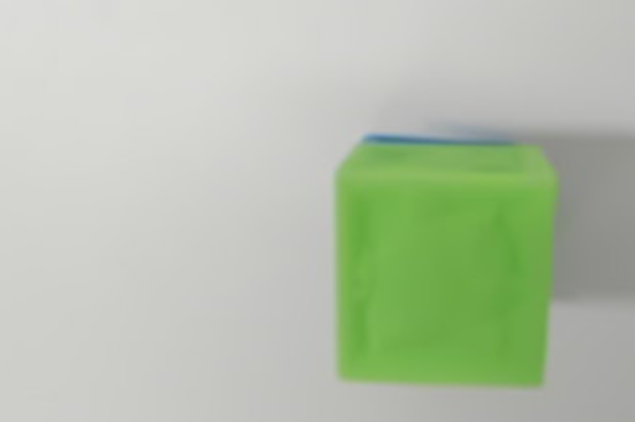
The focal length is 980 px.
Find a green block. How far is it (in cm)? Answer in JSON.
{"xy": [444, 223], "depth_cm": 23.9}
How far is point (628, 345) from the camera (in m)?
0.358
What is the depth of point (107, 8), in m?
0.327
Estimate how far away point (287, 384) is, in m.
0.363
